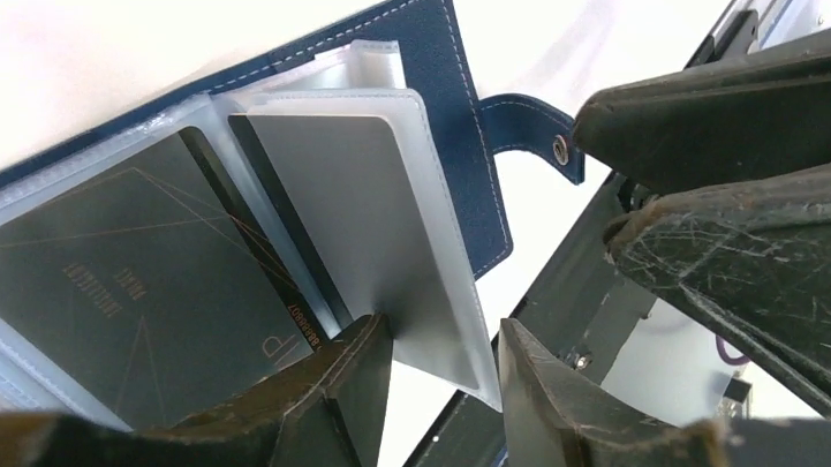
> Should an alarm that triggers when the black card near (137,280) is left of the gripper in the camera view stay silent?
No
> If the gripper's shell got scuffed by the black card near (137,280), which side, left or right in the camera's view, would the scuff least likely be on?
Right
